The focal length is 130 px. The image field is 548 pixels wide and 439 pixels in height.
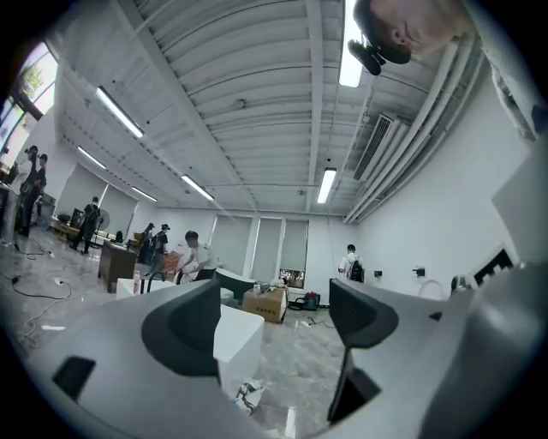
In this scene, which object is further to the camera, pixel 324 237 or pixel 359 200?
pixel 324 237

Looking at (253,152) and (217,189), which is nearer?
(253,152)

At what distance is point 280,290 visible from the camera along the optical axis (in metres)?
2.181

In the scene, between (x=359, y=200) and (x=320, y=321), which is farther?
(x=359, y=200)

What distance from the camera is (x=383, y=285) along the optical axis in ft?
6.459

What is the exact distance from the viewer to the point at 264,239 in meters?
4.010

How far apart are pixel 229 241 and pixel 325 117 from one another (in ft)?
13.118

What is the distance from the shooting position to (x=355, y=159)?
1916mm

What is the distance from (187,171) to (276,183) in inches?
89.18

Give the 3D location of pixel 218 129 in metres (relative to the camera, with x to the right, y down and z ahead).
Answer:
(-0.898, -1.419, 1.726)

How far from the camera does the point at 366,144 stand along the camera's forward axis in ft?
5.215

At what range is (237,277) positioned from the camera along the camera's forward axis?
3.175 metres

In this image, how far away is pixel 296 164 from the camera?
2.306m

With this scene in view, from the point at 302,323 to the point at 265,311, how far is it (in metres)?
0.761

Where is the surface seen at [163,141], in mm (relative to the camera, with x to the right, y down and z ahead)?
(-2203, -1530, 1864)

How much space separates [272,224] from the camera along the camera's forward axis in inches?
163.77

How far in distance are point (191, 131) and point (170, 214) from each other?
14.026ft

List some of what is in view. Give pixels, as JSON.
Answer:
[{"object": "white bathtub", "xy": [236, 339]}]
